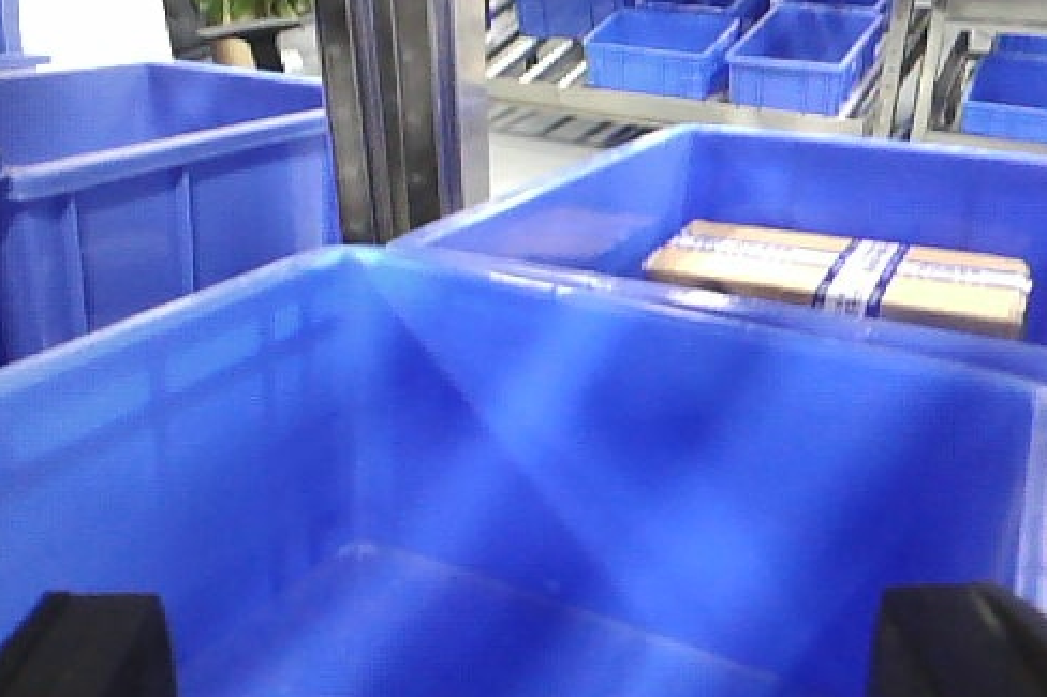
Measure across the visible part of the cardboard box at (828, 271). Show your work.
Physical span: about 26.3 cm
Edge pixels: (662, 248), (1027, 300)
Apparent span = sqrt((1027 - 662)^2 + (300 - 248)^2) = 369 px
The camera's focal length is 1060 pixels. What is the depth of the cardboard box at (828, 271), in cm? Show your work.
Depth = focal length * physical span / apparent span = 1060 * 26.3 / 369 = 75.6 cm
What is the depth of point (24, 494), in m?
0.366
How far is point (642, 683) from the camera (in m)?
0.474
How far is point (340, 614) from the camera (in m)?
0.515
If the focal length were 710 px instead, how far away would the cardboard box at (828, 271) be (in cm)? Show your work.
Depth = focal length * physical span / apparent span = 710 * 26.3 / 369 = 50.6 cm
